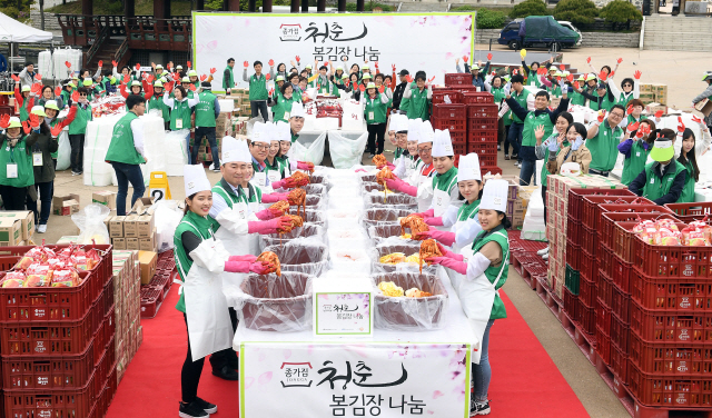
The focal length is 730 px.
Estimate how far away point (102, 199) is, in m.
10.922
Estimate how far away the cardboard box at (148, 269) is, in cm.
803.1
